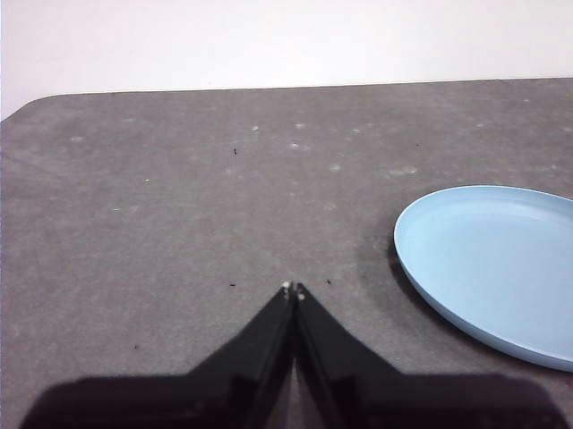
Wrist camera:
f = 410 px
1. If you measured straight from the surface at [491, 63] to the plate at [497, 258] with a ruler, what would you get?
Just about 58.6 cm.
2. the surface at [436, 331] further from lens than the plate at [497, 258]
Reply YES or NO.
NO
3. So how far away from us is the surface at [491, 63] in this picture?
Maybe 77.0 cm.
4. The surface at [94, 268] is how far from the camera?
I'd estimate 32.3 cm.
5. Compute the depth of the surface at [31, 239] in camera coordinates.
Roughly 35.5 cm.
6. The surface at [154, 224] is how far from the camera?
Its depth is about 37.4 cm.
